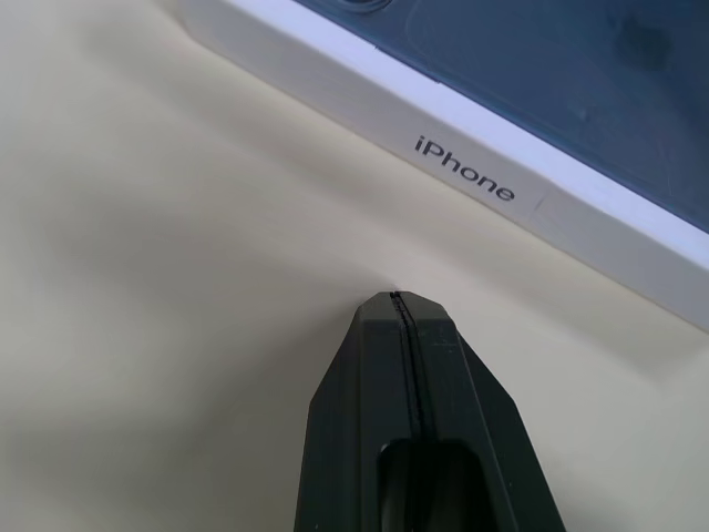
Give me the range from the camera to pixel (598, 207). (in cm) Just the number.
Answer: 8.9
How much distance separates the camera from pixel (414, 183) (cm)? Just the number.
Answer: 10.8
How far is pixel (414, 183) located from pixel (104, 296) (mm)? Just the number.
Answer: 76
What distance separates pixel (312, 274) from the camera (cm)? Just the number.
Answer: 10.1
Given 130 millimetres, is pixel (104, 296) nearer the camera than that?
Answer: yes
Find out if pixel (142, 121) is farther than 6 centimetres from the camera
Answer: yes
